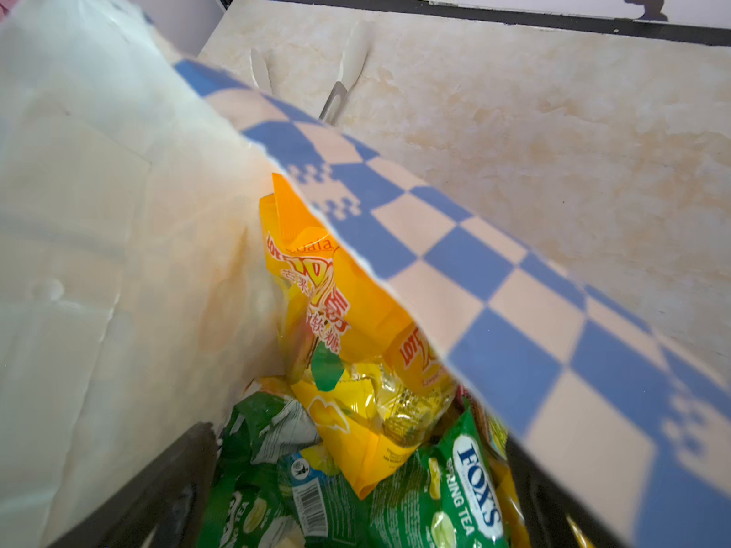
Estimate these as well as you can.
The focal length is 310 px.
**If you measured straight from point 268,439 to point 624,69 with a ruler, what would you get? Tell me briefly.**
I get 445 mm.

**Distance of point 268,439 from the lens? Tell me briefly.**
Close to 213 mm.

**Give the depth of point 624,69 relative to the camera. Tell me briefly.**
I'd say 300 mm.

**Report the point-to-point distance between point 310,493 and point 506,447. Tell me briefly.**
roughly 163 mm

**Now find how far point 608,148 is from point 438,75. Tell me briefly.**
192 mm or so.

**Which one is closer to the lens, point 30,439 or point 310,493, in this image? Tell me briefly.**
I'd say point 30,439.

